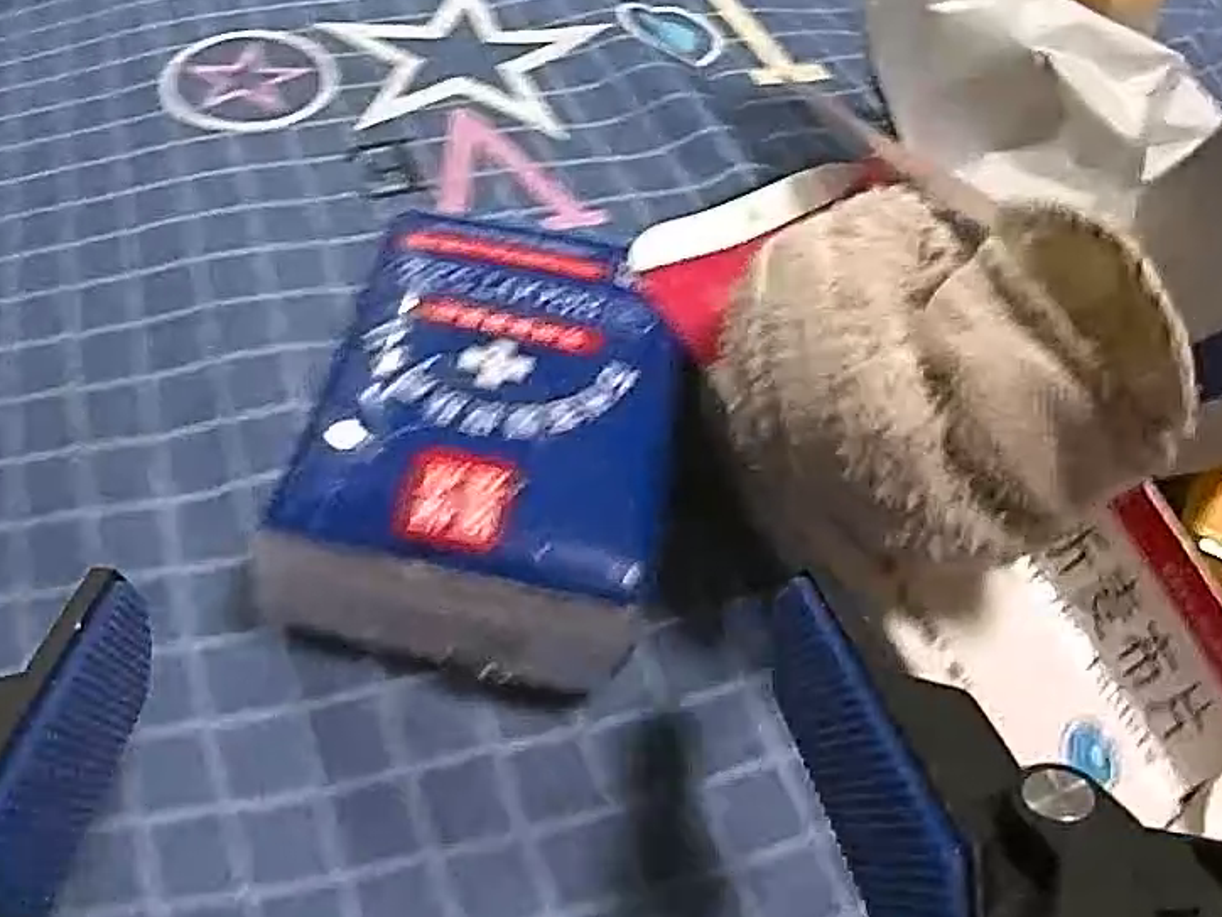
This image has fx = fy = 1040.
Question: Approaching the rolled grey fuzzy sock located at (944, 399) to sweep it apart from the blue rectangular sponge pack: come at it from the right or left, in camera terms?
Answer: Left.

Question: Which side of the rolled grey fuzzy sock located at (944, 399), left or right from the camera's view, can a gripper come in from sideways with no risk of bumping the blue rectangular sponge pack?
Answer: Right.

